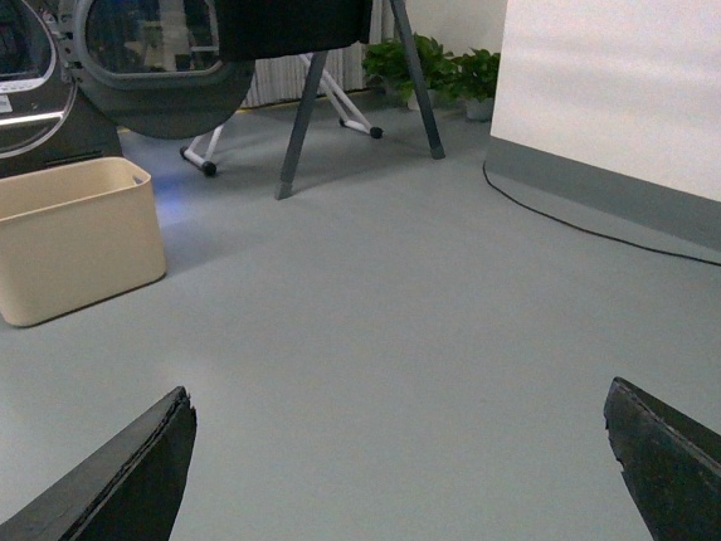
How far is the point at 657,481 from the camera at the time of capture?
85 mm

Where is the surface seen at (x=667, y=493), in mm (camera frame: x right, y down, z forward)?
(51, 37, 83)

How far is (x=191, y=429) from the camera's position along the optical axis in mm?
100

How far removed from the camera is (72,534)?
0.062 meters

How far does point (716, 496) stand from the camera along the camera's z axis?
0.074m

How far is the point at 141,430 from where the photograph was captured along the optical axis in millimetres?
83

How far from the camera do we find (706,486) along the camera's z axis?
2.97 inches

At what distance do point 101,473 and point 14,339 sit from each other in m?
1.112

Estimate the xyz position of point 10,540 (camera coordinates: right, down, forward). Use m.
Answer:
(-0.044, 0.034, 0.061)

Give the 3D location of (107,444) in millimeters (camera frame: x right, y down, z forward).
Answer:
(-40, 28, 77)

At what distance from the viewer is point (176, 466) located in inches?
3.52

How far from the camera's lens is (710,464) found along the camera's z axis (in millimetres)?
75

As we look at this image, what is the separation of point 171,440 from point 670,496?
3.35 inches

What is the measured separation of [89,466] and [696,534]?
0.094 m

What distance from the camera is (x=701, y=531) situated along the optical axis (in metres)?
0.077
